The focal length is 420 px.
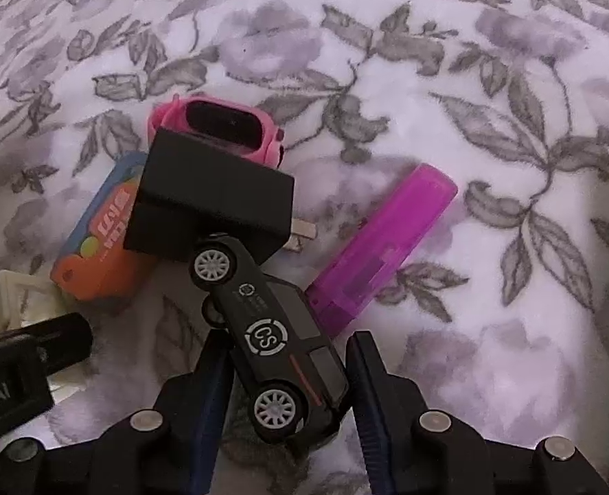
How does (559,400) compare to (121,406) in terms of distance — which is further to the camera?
(121,406)

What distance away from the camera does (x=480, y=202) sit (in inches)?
6.23

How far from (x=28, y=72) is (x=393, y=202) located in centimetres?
30.7

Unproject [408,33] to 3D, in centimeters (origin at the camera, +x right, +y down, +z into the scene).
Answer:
(5.8, -11.5, 20.5)

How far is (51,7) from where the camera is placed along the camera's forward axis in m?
0.321

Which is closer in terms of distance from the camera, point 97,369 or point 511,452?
point 511,452

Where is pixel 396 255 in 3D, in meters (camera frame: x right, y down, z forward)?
(0.033, 0.003, 0.147)

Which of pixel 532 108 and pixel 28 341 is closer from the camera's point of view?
pixel 28 341

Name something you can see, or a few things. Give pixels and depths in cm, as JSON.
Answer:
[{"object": "purple case", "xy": [380, 248], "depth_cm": 14.8}, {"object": "black toy car", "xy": [277, 351], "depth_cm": 10.3}, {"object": "black USB charger", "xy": [212, 203], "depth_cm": 12.2}, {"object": "pink watch", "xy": [219, 124], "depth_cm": 17.9}]

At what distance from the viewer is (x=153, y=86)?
0.218 meters

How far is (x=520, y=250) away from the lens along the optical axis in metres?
0.147

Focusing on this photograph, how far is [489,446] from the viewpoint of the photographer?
0.076 meters

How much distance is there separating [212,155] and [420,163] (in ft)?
0.288

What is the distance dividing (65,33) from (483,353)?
37.2 cm

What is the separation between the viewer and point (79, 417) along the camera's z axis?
0.471 feet

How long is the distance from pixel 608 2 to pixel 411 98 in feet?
0.644

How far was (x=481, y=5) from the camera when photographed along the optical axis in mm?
210

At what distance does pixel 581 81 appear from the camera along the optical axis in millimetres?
175
